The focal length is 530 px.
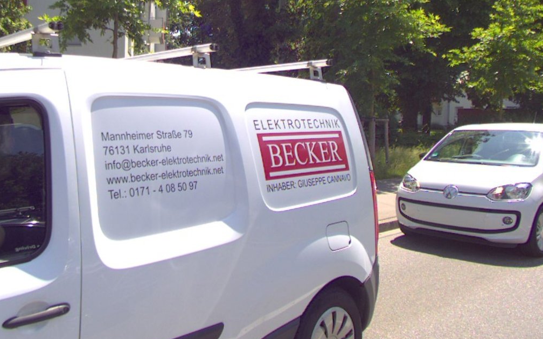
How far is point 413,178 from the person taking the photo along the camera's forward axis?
7.58 m

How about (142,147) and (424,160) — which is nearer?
(142,147)

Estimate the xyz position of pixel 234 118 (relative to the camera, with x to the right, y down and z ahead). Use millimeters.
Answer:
(-185, -237, 2586)

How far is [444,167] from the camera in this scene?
7265 mm

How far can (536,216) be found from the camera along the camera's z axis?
256 inches

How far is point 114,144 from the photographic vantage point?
1990 mm

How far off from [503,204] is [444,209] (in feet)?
2.02

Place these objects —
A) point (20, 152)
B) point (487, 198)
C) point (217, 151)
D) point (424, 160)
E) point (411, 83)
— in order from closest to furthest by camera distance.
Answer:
point (20, 152) → point (217, 151) → point (487, 198) → point (424, 160) → point (411, 83)

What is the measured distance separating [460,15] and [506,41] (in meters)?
6.96

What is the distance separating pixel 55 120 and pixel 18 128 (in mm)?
259

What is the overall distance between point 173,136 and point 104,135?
0.36m

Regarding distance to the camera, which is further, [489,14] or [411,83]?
[411,83]

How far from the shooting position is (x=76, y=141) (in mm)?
1766

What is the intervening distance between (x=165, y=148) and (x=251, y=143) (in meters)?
0.52

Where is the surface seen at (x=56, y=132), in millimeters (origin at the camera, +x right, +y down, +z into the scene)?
(-766, -125, 1814)

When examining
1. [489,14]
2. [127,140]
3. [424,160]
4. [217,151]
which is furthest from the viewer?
[489,14]

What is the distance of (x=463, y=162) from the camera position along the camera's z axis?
727 cm

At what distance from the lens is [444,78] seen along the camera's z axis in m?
25.9

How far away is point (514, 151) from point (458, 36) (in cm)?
2119

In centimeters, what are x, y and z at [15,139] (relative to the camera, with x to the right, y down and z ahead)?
(-98, -11, 191)

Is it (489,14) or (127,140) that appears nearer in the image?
(127,140)

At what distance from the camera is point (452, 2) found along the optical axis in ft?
81.7

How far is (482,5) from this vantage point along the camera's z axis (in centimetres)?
2512
